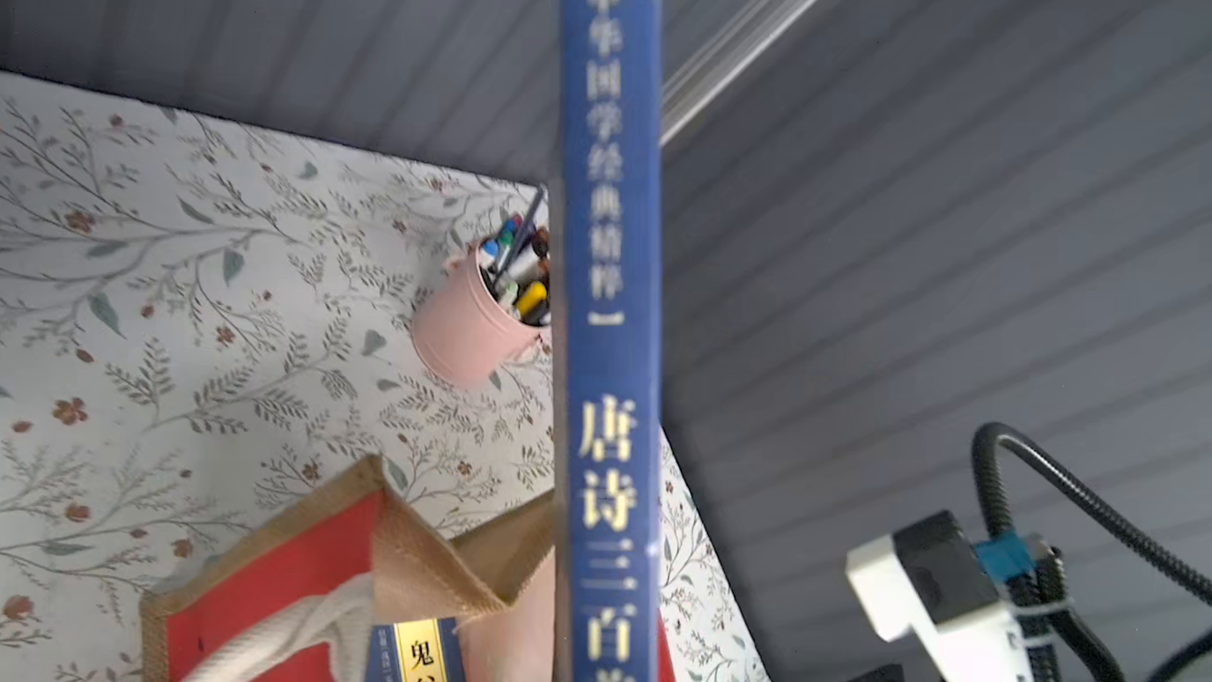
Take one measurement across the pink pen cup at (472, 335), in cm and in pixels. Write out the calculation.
Physical span ≈ 8.4 cm
Opposite edges: (431, 297), (501, 363)
Apparent span = √((501 - 431)² + (363 - 297)²) = 96 px
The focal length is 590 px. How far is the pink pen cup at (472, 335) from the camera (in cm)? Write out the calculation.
Depth = focal length × physical span / apparent span = 590 × 8.4 / 96 = 51.6 cm
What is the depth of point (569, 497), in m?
0.06
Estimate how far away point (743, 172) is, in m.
0.72
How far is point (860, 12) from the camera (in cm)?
62.4
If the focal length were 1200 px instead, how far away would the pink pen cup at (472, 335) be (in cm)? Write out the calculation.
Depth = focal length × physical span / apparent span = 1200 × 8.4 / 96 = 105.0 cm
